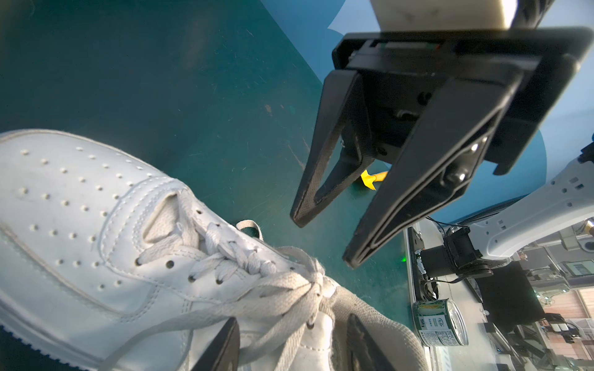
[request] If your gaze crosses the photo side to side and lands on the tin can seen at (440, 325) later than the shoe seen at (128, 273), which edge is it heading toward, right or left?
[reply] Right
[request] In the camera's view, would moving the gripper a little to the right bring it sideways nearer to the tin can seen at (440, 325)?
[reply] Yes
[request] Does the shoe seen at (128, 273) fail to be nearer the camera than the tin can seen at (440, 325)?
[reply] No
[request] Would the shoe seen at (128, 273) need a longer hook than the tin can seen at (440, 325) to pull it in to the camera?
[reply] No
